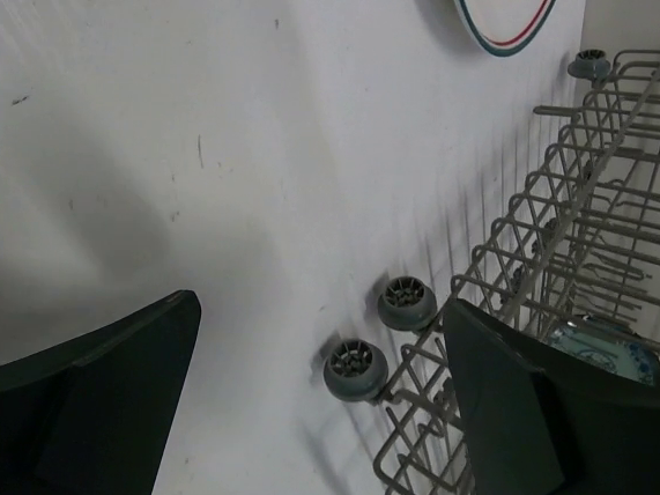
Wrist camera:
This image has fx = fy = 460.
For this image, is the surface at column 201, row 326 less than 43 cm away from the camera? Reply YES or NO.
YES
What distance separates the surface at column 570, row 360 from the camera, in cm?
approx. 9.0 cm
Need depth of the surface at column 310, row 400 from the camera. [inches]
approx. 10.2 in
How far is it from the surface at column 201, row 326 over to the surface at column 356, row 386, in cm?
approx. 9.3 cm
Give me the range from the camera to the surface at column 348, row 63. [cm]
approx. 20.5 cm
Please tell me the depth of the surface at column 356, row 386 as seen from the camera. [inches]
approx. 9.2 in
